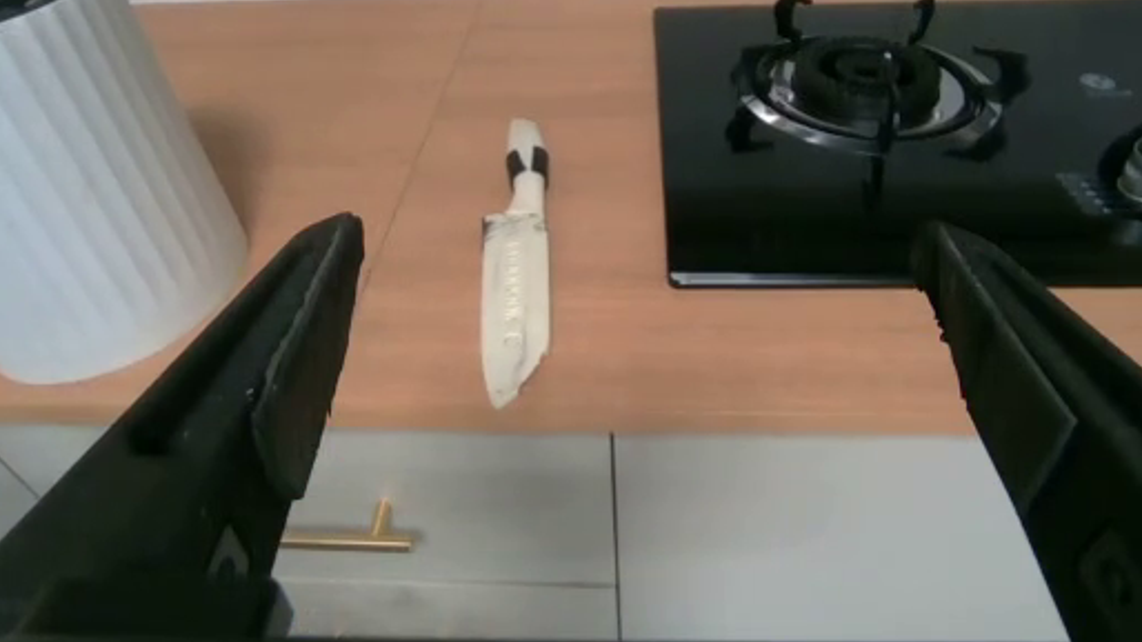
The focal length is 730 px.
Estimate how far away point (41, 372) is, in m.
0.380
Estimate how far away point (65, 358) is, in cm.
37.8
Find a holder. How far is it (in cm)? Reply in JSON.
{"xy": [36, 158], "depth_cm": 34.1}
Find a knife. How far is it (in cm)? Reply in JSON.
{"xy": [516, 269], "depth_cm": 42.1}
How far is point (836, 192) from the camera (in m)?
0.472
